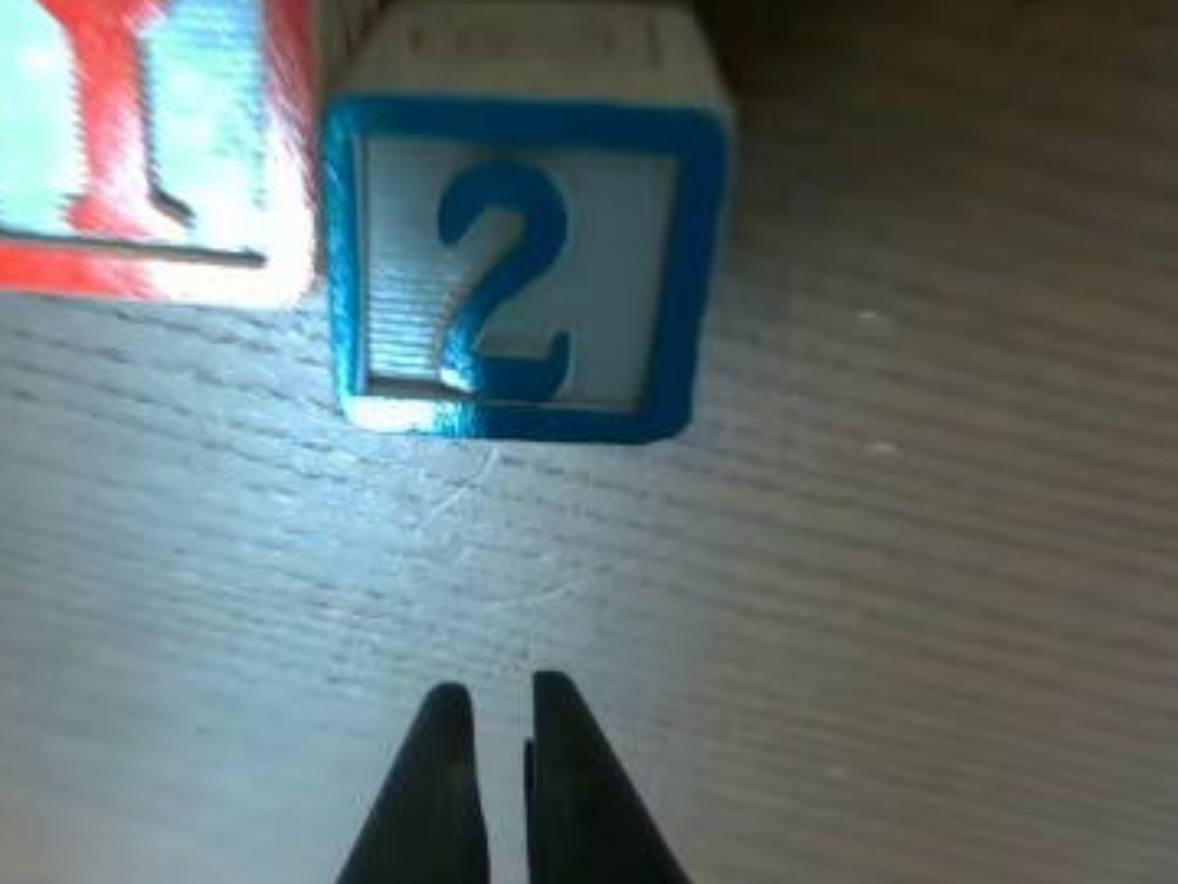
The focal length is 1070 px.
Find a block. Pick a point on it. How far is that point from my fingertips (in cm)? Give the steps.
Where the fingertips would meet: at (471, 769), depth ≈ 9.5 cm
Block: at (531, 109), depth ≈ 7.4 cm
Forward = object depth − fingertip depth = 7.4 − 9.5 = -2.1 cm
Right of the fingertips ≈ 0.4 cm
Down from the fingertips ≈ -5.4 cm
Total distance = √(forward² + right² + down²) = √((-2.1)² + 0.4² + (-5.4)²) = 5.8 cm
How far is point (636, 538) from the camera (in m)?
0.13
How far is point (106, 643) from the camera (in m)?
0.15
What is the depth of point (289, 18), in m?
0.07
